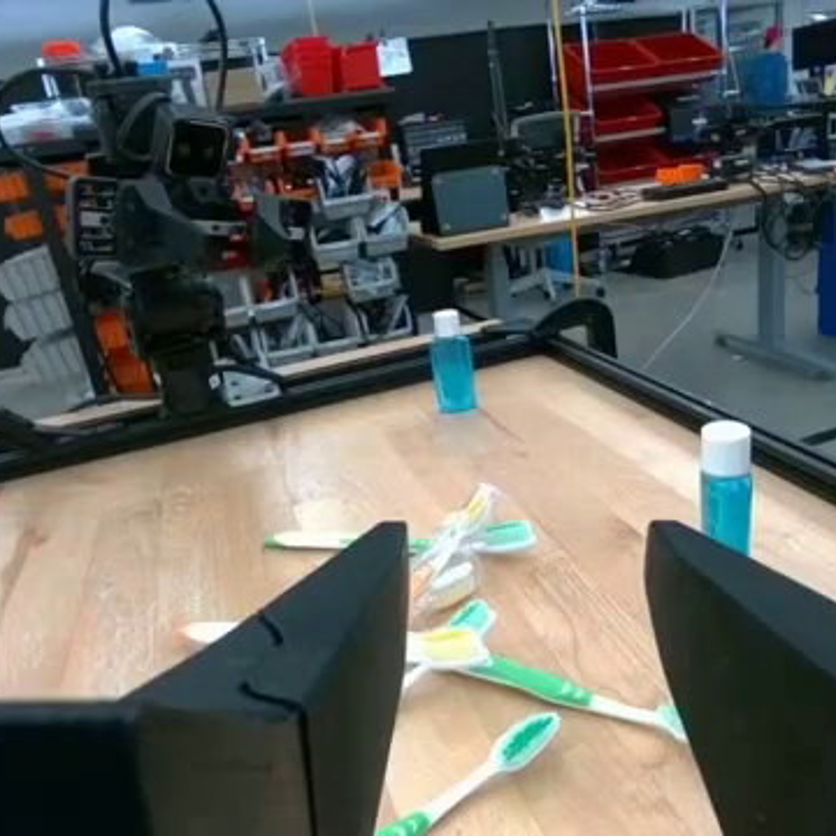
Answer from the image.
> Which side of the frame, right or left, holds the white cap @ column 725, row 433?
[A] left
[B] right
B
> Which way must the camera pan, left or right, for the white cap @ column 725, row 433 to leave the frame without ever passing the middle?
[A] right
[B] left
B
